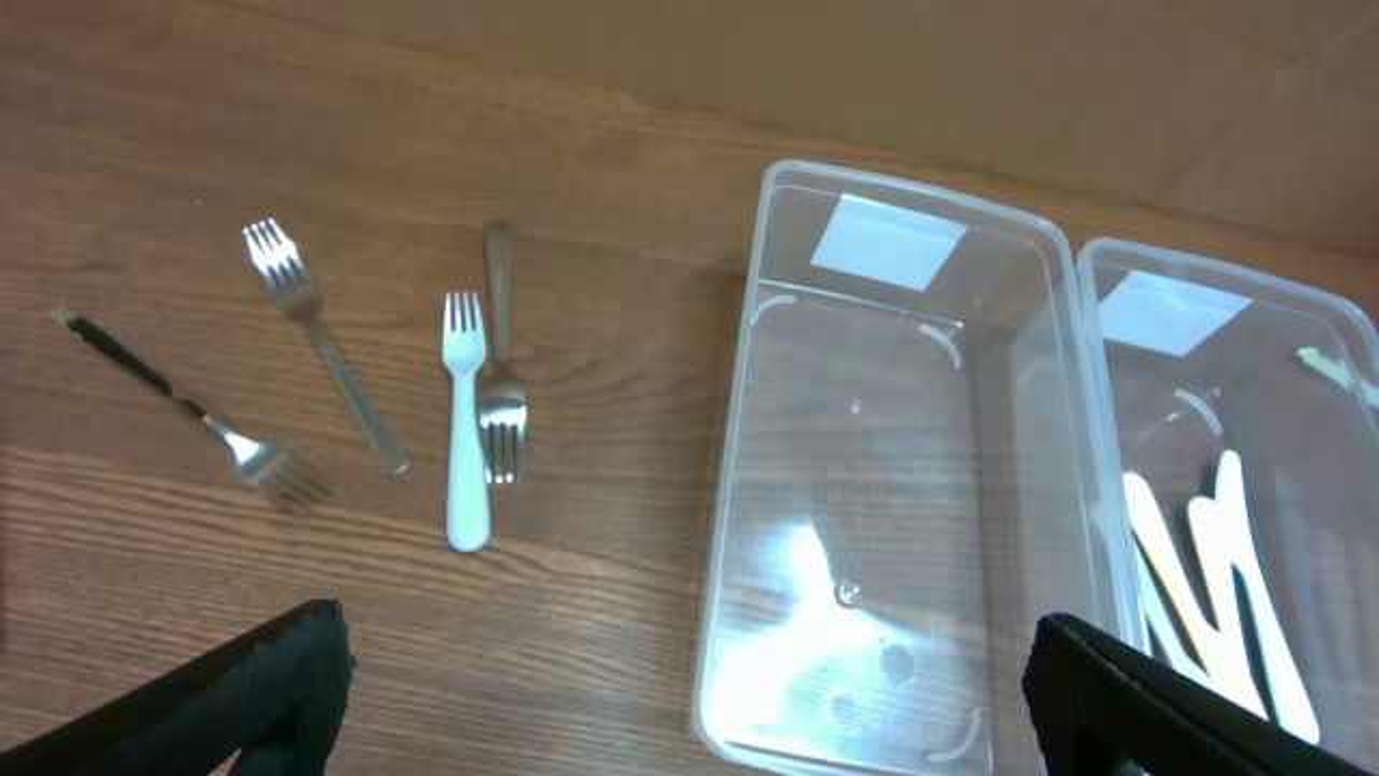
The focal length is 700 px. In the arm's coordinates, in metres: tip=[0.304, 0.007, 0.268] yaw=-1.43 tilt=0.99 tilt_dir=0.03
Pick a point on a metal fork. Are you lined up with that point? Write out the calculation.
Metal fork: at (294, 289)
Spot straight below the gripper: (591, 748)
Offset right in the image: about -0.199 m
Offset up in the image: about 0.244 m
Image right, in the arm's axes = (cos(yaw), sin(yaw)) = (cos(-1.43), sin(-1.43)) = (0.140, -0.990)
Image up, in the arm's axes = (-sin(yaw), cos(yaw)) = (0.990, 0.140)
Move = offset right * image right + offset up * image up = -0.199 * (0.140, -0.990) + 0.244 * (0.990, 0.140) = (0.214, 0.231) m
New position = tip + move = (0.304, 0.007) + (0.214, 0.231) = (0.518, 0.238) m
Length of the move = sqrt(0.214^2 + 0.231^2) = 0.315 m
Lined up (within 0.02 m)? 0.315 >= 0.02, so no
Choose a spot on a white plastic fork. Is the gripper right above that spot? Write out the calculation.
White plastic fork: at (462, 335)
Spot straight below the gripper: (591, 748)
Offset right in the image: about -0.095 m
Offset up in the image: about 0.222 m
Image right, in the arm's axes = (cos(yaw), sin(yaw)) = (cos(-1.43), sin(-1.43)) = (0.140, -0.990)
Image up, in the arm's axes = (-sin(yaw), cos(yaw)) = (0.990, 0.140)
Move = offset right * image right + offset up * image up = -0.095 * (0.140, -0.990) + 0.222 * (0.990, 0.140) = (0.206, 0.125) m
New position = tip + move = (0.304, 0.007) + (0.206, 0.125) = (0.510, 0.132) m
Length of the move = sqrt(0.206^2 + 0.125^2) = 0.241 m
Lined up (within 0.02 m)? 0.241 >= 0.02, so no
